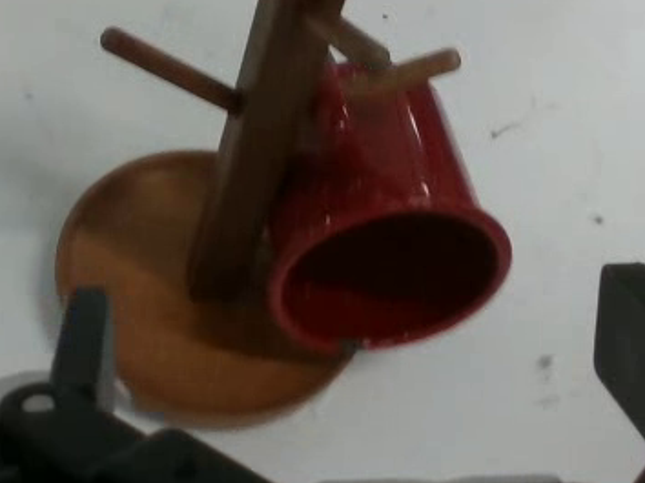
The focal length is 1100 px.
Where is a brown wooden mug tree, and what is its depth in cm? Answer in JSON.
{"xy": [166, 232], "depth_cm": 53.2}
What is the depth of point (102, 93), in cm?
60.2
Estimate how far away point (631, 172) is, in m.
0.623
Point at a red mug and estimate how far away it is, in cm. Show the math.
Location: (389, 252)
Opposite edges: (349, 345), (440, 111)
Apparent span = √((440 - 349)² + (345 - 111)²) = 251 px
True span ≈ 10.9 cm
Distance from the camera = focal length · true span / apparent span = 1100 · 10.9 / 251 = 47.8 cm
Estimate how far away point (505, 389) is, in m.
0.525
